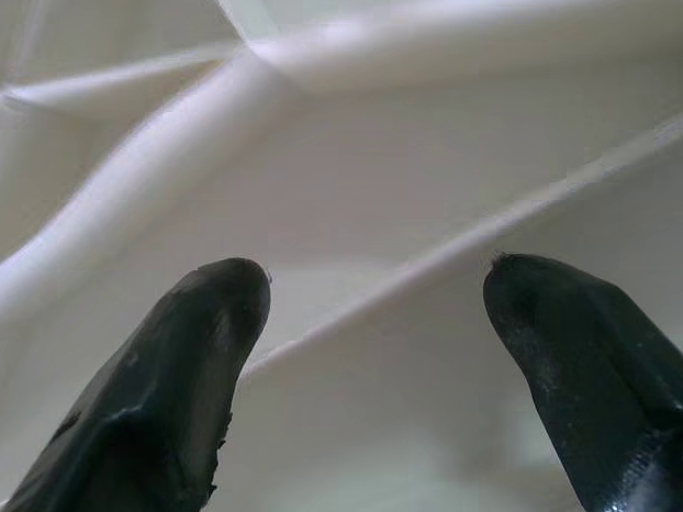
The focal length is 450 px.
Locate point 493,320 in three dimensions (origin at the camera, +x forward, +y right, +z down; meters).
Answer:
(0.097, 0.033, 0.014)

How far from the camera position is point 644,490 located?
0.193 feet

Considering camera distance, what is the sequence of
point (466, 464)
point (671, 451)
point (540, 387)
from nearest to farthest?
1. point (671, 451)
2. point (540, 387)
3. point (466, 464)

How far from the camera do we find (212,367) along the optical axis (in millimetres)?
69

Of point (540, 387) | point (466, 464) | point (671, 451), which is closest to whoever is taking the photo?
point (671, 451)

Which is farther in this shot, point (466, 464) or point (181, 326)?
point (466, 464)

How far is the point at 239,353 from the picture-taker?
0.286 ft

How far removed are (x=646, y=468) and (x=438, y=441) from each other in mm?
65

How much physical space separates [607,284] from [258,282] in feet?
0.22

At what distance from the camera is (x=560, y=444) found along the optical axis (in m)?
0.08

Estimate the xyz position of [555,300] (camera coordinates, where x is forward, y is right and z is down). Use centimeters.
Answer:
(7.6, 3.7, 0.8)

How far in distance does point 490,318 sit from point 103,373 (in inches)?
3.00

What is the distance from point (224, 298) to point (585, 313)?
60 millimetres

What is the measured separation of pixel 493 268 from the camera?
0.307ft

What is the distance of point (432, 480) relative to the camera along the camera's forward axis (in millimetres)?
119

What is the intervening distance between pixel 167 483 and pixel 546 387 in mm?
65

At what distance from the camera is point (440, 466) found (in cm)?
11.9

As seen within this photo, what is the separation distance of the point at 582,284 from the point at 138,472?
73mm

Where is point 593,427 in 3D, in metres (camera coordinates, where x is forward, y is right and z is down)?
(0.067, 0.039, 0.026)

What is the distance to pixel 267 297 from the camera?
4.09 inches

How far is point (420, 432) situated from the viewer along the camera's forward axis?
119mm

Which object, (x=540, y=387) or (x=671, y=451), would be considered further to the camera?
(x=540, y=387)

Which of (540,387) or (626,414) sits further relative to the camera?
(540,387)
